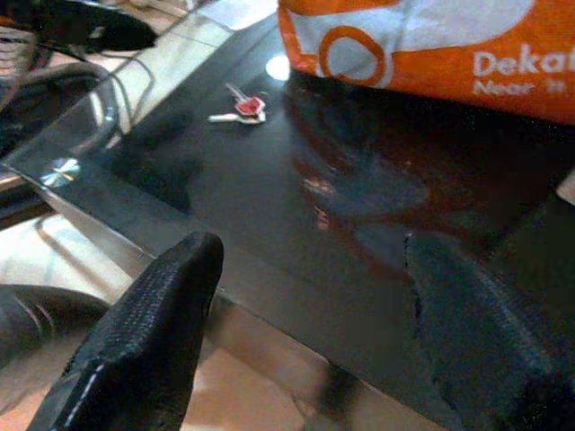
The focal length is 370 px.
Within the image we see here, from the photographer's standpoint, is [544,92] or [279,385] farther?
[279,385]

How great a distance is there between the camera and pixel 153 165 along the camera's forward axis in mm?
282

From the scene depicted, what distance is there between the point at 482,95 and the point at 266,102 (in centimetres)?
16.8

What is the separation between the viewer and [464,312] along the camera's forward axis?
0.073 meters

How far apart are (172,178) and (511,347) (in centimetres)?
25.2

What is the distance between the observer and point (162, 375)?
6.4 cm

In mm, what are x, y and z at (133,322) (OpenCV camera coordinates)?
(-27, 20, 63)

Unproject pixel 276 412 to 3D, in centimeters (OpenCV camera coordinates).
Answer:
(-1.9, 38.3, 68.2)

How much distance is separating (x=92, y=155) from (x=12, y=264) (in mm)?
867

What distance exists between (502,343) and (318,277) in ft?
0.532

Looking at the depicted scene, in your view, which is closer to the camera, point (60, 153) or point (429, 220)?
point (429, 220)

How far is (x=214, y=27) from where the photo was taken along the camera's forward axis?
366 millimetres

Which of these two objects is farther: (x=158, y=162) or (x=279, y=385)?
(x=279, y=385)

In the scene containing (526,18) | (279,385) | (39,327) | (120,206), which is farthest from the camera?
(279,385)

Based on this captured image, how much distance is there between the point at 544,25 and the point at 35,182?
0.373 metres

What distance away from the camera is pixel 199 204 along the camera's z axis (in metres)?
0.259

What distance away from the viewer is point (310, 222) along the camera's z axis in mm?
243

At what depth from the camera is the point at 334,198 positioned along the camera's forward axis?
0.251m

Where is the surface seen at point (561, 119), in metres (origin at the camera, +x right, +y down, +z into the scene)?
(0.204, -0.068, 0.265)

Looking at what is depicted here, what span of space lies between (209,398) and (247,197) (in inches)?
23.71

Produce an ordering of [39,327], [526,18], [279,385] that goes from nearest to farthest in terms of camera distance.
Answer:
[526,18]
[39,327]
[279,385]

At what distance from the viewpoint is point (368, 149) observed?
0.889 feet

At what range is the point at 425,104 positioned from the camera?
28.9 centimetres
